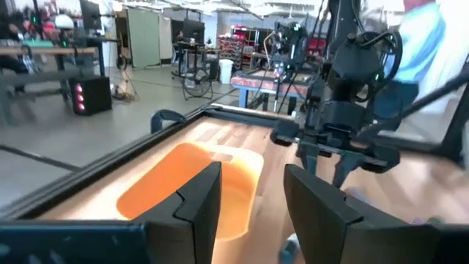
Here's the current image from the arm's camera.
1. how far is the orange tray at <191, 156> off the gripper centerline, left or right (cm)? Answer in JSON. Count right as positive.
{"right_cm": -8.6}
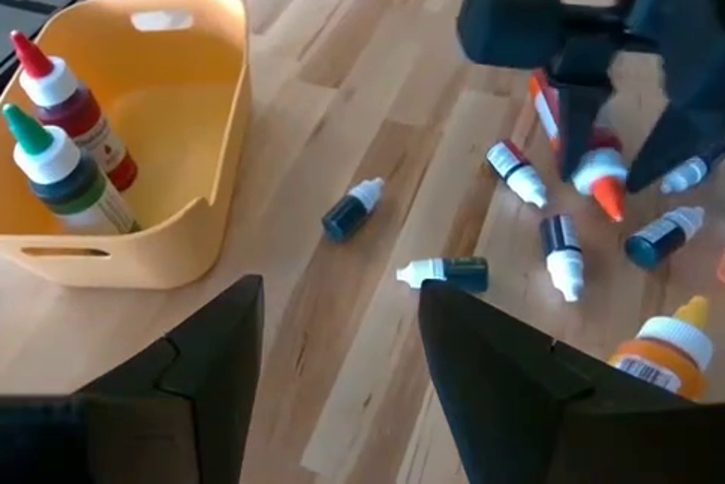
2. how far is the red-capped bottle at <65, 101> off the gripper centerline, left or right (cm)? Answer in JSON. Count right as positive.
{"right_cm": -15.1}
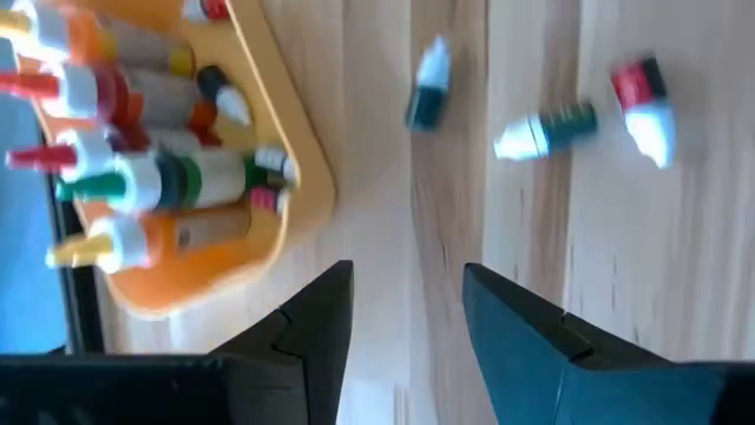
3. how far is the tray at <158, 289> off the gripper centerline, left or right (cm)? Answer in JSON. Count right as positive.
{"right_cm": -15.2}
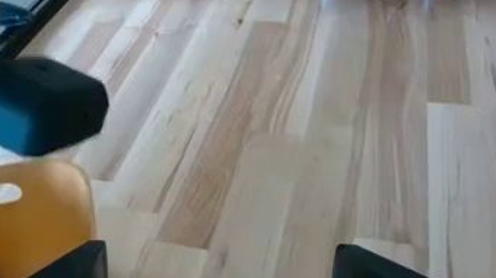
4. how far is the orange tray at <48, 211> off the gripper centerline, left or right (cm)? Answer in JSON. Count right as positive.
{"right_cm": -9.5}
